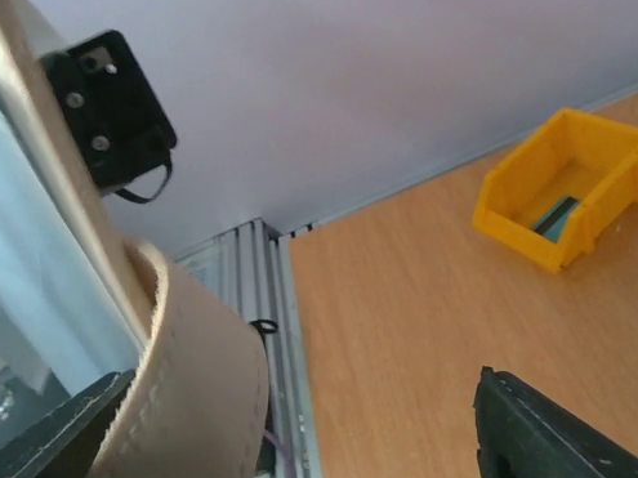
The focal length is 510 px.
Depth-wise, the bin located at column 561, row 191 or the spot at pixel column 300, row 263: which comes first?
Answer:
The closer one is the bin located at column 561, row 191.
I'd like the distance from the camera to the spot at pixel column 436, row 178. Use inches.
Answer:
The depth is 30.7in.
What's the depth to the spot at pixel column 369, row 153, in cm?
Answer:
The depth is 78.1cm.
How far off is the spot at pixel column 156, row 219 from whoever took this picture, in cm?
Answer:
It's 81.3cm away.
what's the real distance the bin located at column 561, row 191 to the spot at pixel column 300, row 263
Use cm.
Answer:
I get 35.8cm.
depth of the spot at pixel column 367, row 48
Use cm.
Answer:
That's 66.8cm.
